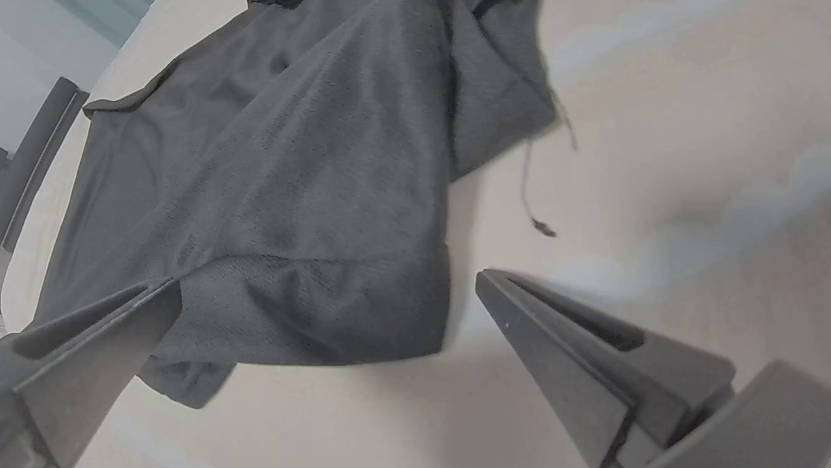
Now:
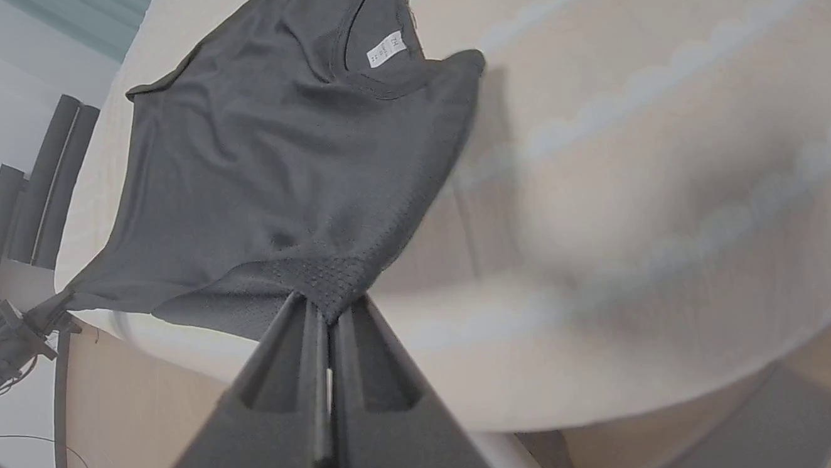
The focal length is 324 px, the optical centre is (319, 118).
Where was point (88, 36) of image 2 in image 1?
[97, 20]
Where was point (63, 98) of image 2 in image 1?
[61, 80]
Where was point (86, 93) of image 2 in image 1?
[84, 79]
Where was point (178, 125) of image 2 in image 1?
[125, 174]
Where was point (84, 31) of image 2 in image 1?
[93, 15]
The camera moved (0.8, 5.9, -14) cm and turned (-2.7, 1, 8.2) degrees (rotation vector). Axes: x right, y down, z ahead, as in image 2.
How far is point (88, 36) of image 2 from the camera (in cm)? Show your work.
Same point in image 1: (97, 20)
Lens distortion: too large to triangulate
Depth by eye: about 215.3 cm
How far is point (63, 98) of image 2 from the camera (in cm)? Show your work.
Same point in image 1: (61, 80)
Lens distortion: too large to triangulate
Depth by eye: about 203.2 cm
